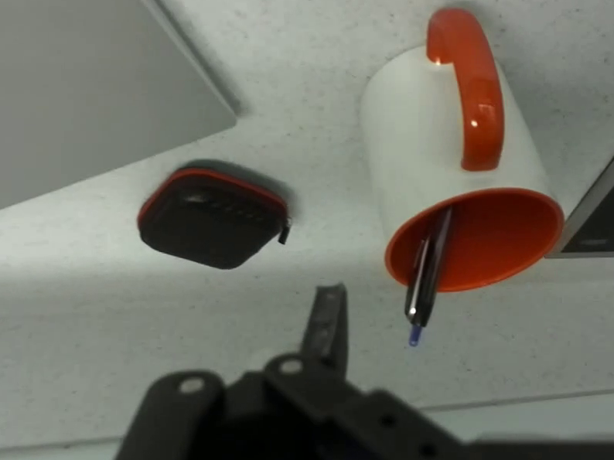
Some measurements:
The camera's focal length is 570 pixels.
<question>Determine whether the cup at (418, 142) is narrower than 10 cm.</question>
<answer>Yes</answer>
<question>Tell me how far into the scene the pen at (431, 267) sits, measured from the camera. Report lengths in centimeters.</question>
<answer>Around 27 cm</answer>
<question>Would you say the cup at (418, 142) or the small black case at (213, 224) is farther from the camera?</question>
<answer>The small black case</answer>
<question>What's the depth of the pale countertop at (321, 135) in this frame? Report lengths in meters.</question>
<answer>Around 0.32 m</answer>
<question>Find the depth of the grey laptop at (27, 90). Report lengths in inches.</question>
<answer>Around 10 in</answer>
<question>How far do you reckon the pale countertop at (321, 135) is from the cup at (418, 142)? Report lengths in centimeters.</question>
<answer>Around 9 cm</answer>
